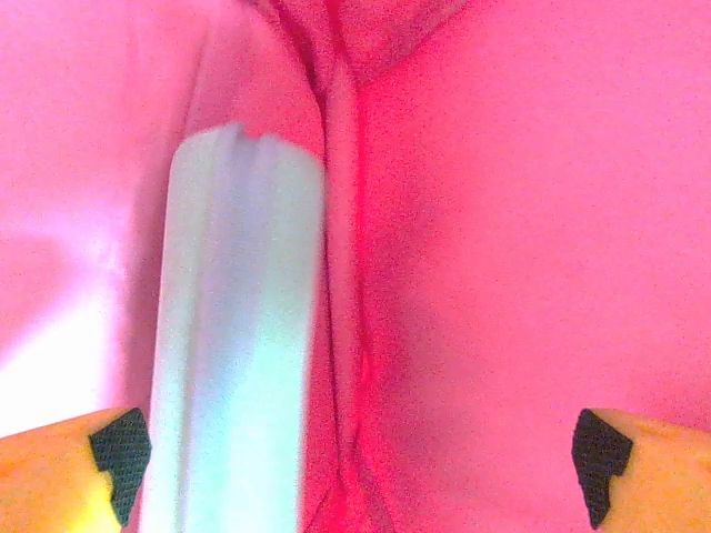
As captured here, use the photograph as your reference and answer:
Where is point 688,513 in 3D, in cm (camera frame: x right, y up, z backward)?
(4.9, -3.6, -6.4)

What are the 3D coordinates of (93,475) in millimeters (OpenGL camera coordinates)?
(-46, -36, -77)

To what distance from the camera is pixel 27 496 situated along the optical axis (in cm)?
6.2

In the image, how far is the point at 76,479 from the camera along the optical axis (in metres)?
0.072

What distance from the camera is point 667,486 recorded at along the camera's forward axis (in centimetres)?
6.8

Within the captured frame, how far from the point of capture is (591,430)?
3.46 inches

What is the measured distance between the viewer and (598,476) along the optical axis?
0.086 m

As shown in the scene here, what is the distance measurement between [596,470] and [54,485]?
3.79 inches

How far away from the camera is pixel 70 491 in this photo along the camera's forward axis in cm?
7.1

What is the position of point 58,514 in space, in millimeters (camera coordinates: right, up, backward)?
(-46, -38, -68)

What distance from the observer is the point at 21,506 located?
6.1cm

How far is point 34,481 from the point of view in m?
0.064

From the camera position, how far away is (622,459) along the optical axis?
7.8 cm
